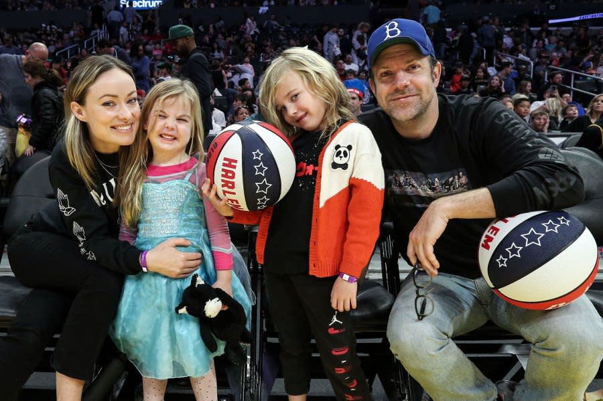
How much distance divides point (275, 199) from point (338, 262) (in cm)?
31

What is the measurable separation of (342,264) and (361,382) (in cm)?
45

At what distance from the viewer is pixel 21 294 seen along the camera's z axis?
2232 mm

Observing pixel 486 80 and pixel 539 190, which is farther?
pixel 486 80

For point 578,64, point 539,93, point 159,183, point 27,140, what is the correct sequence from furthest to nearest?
point 578,64
point 539,93
point 27,140
point 159,183

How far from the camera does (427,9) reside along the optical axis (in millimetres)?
15008

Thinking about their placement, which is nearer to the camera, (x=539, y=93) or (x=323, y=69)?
(x=323, y=69)

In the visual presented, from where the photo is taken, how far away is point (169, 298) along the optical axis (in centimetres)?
200

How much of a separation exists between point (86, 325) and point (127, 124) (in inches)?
29.8

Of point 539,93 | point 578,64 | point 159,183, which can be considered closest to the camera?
point 159,183

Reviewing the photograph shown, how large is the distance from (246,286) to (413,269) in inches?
28.5

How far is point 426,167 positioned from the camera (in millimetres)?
2098

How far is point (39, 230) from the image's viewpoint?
225cm

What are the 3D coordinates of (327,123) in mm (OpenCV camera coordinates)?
(99, -287, 2049)

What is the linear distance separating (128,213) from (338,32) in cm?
1509

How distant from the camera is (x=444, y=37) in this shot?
14.4m

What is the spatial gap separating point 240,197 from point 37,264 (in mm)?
877

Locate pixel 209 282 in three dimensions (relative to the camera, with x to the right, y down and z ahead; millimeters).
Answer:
(-354, 317, 2109)

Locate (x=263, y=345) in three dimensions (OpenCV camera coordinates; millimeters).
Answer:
(-156, 600, 2268)

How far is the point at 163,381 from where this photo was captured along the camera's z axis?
2.06m

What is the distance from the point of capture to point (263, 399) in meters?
2.15

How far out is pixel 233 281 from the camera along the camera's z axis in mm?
2152

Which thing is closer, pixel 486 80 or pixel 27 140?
pixel 27 140
